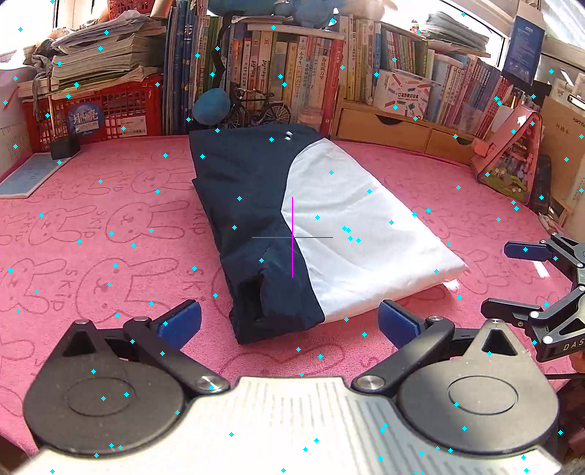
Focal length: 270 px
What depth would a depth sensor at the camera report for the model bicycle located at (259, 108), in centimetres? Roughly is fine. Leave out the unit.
52

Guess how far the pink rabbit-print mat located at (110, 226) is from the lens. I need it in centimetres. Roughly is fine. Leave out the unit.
27

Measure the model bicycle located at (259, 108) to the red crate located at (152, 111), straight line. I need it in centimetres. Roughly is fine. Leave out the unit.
22

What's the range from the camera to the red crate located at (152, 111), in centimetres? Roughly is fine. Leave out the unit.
44

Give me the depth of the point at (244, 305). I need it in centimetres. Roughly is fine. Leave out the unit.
18

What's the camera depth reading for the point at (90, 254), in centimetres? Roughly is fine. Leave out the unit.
23

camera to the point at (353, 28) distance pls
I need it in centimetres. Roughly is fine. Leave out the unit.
47

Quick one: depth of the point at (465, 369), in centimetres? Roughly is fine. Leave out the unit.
5

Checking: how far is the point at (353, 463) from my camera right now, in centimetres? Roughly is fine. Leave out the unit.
4

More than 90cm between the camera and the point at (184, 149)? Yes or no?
no

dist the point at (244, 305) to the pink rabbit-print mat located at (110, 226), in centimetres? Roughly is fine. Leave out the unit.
20

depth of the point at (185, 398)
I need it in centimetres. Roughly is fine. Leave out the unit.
5

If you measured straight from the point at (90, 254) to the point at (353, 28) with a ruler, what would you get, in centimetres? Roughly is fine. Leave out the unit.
64

